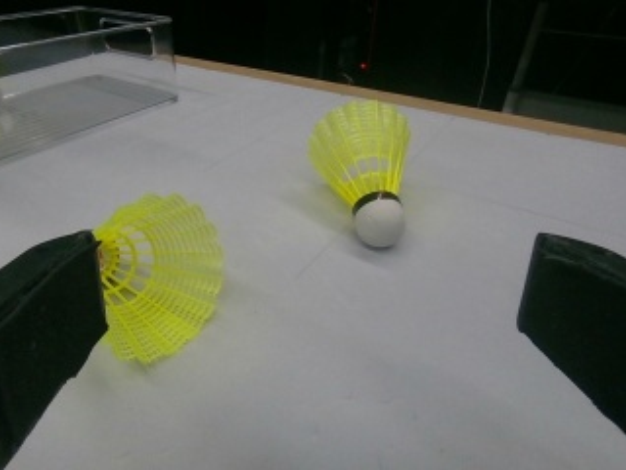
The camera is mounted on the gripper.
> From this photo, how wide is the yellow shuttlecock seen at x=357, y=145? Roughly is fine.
5 centimeters
